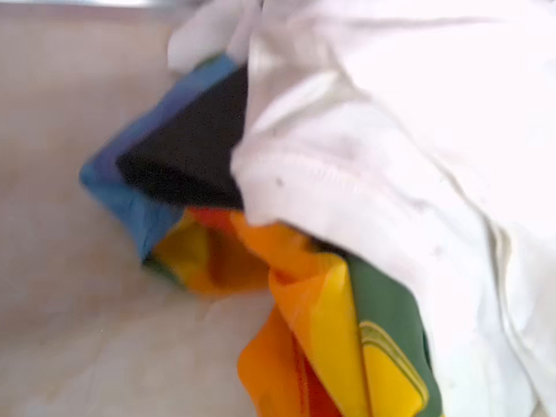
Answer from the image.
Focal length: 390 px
Question: Say the depth of point column 64, row 191. Tell me briefly.
Answer: It's 27.1 cm away.

Question: Relative to point column 163, row 331, how far back does point column 200, row 36 sit? Tell me briefly.
Answer: Estimated 5.9 cm.

Question: Is point column 410, row 112 nearer than 8 cm to the camera or not? (Y/N)
Answer: N

Question: Pick the nearer of point column 58, row 103 and point column 58, row 274. Tell me briefly.
Answer: The closer one is point column 58, row 274.

Question: Need depth of point column 25, row 357 from the camera. Tell me briefly.
Answer: Somewhere near 23.4 cm.

Question: How far apart are point column 200, row 36 and point column 25, row 357 in real space, point to point? Tell me briefly.
Answer: About 20.8 cm apart.

